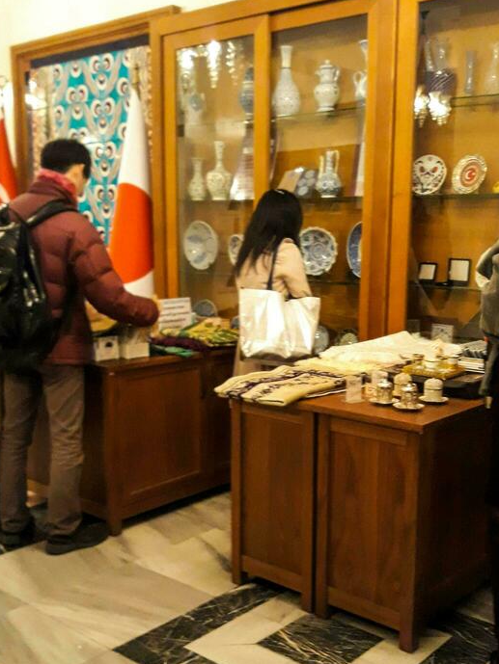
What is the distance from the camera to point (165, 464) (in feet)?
11.2

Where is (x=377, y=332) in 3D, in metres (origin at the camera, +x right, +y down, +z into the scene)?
(0.56, 0.00, 3.39)

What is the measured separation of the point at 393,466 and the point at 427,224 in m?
1.44

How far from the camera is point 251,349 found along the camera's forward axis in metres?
2.91

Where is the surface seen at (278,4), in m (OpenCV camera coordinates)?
(0.13, -1.49, 3.64)

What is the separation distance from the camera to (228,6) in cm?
384

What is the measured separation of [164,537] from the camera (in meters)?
3.20

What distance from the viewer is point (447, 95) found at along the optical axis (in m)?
3.29

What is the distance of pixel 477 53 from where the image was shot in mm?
3232

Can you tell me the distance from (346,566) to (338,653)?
0.26 meters

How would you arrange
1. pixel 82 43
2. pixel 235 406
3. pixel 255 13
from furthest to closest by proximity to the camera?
pixel 82 43 > pixel 255 13 > pixel 235 406

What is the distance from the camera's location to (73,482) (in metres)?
3.09

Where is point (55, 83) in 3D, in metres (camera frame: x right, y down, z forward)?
(-1.23, -1.59, 5.14)

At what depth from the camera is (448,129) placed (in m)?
3.30

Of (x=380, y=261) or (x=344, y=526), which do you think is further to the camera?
(x=380, y=261)

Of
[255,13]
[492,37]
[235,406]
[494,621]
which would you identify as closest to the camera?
[494,621]

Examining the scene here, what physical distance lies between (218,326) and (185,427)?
581 mm

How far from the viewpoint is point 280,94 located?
3.77 m

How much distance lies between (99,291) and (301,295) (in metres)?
0.78

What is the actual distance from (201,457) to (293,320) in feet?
3.32

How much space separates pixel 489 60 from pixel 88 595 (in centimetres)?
259

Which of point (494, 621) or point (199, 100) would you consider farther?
point (199, 100)
